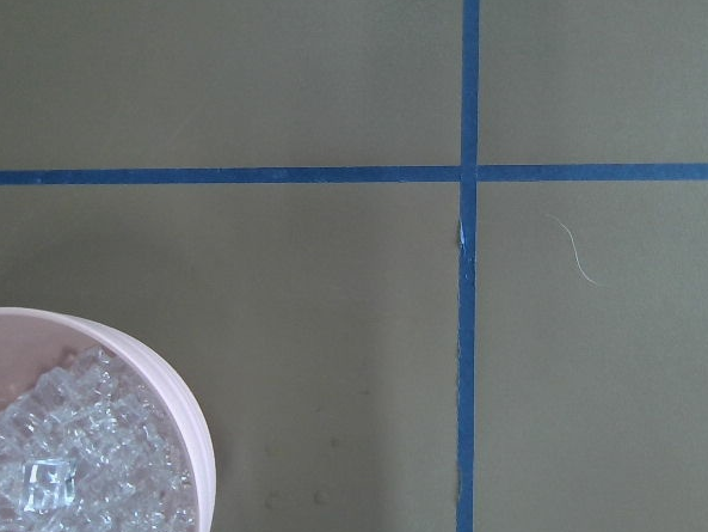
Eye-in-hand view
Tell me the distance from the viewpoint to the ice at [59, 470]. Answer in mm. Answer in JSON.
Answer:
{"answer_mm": 319}
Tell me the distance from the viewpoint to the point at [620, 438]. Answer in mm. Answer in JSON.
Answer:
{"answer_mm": 337}
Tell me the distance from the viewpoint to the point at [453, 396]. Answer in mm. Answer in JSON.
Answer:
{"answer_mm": 349}
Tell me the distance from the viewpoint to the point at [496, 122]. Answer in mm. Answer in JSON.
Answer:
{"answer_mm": 344}
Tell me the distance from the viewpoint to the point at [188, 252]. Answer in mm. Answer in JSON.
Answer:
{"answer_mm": 368}
